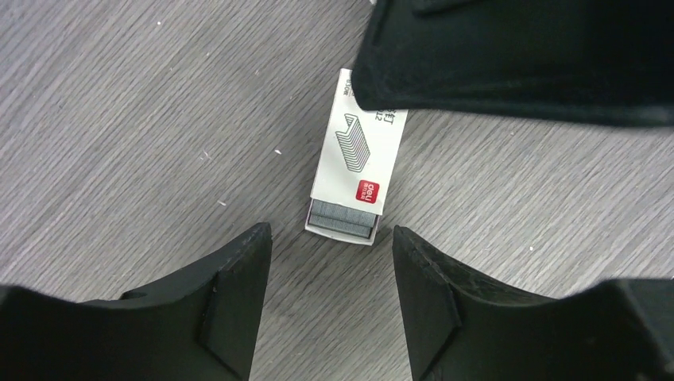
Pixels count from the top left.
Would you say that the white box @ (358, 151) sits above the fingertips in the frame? yes
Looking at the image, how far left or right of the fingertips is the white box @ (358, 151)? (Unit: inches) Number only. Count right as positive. 0.5
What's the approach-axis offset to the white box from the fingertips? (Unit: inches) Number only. 0.8
